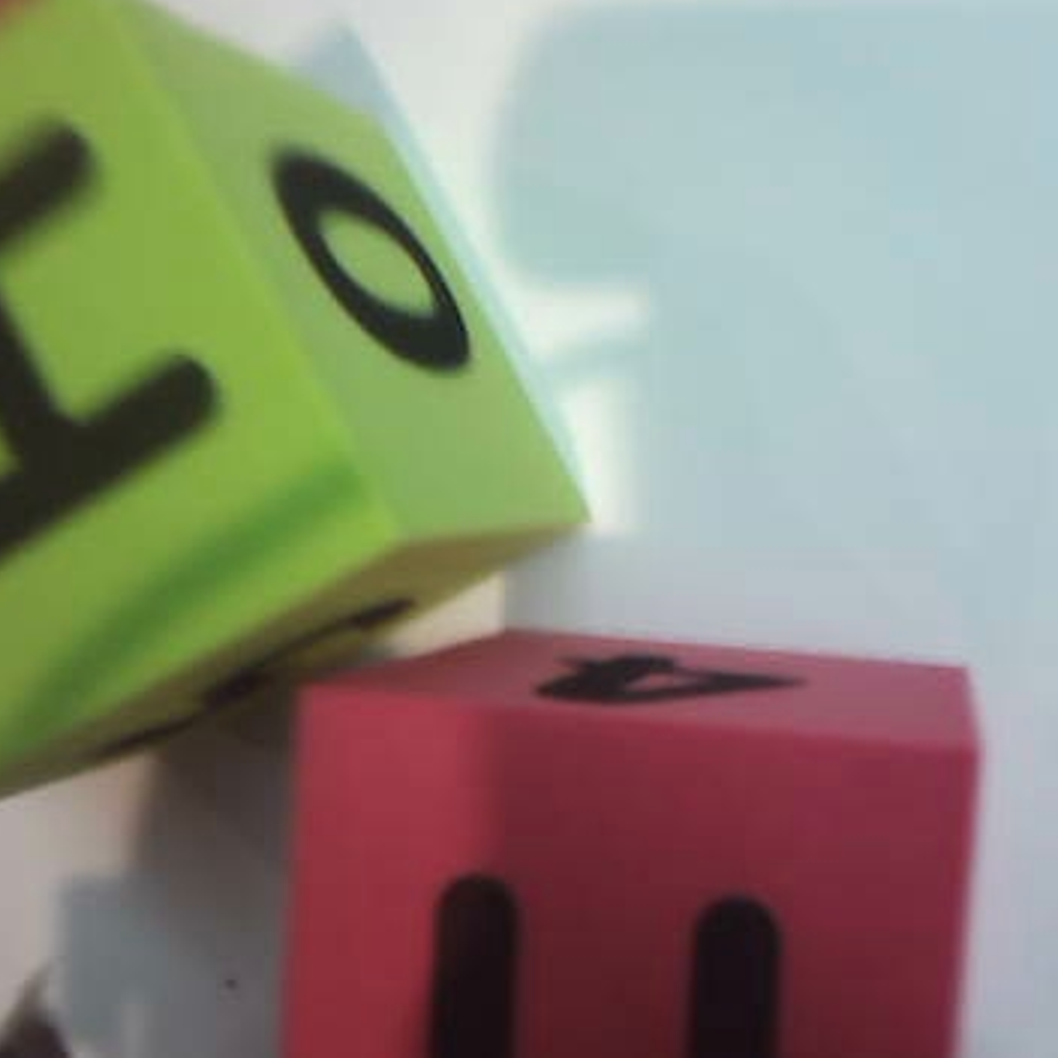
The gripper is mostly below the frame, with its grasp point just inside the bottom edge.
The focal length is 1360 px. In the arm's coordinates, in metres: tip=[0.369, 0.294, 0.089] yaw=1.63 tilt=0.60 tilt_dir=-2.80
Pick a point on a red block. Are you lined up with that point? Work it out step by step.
Red block: at (626, 915)
Spot straight below the gripper: (591, 1044)
Gap right in the image ≈ 0.003 m
Gap up in the image ≈ 0.010 m
Image right, in the arm's axes = (cos(yaw), sin(yaw)) = (cos(1.63), sin(1.63)) = (-0.059, 0.998)
Image up, in the arm's axes = (-sin(yaw), cos(yaw)) = (-0.998, -0.059)
Move = gap right · image right + gap up · image up = 0.003 · (-0.059, 0.998) + 0.010 · (-0.998, -0.059) = (-0.010, 0.002) m
Goal = tip + move = (0.369, 0.294) + (-0.010, 0.002) = (0.359, 0.296) m
Distance to move = √((-0.010)² + 0.002²) = 0.010 m
Lined up (within 0.02 m)? 0.010 < 0.02, so yes
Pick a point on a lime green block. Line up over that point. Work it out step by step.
Lime green block: at (133, 395)
Spot straight below the gripper: (591, 1044)
Gap right in the image ≈ -0.035 m
Gap up in the image ≈ 0.046 m
Image right, in the arm's axes = (cos(yaw), sin(yaw)) = (cos(1.63), sin(1.63)) = (-0.059, 0.998)
Image up, in the arm's axes = (-sin(yaw), cos(yaw)) = (-0.998, -0.059)
Move = gap right · image right + gap up · image up = -0.035 · (-0.059, 0.998) + 0.046 · (-0.998, -0.059) = (-0.044, -0.038) m
Goal = tip + move = (0.369, 0.294) + (-0.044, -0.038) = (0.325, 0.256) m
Distance to move = √((-0.044)² + (-0.038)²) = 0.058 m
Lined up already (within 0.02 m)? 0.058 ≥ 0.02, so no
